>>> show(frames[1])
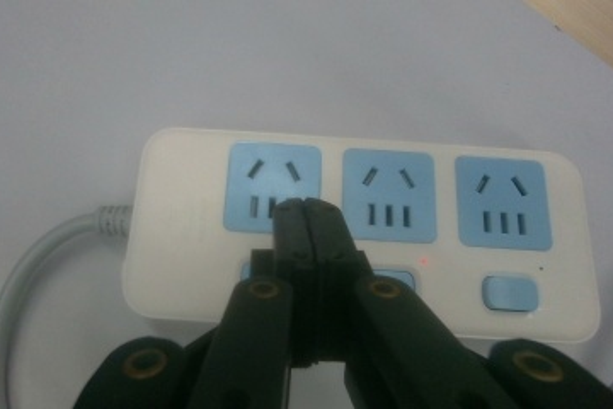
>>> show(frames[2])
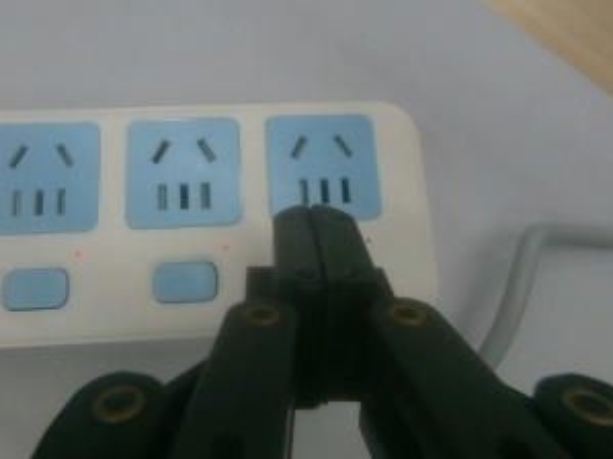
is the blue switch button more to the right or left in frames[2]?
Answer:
left
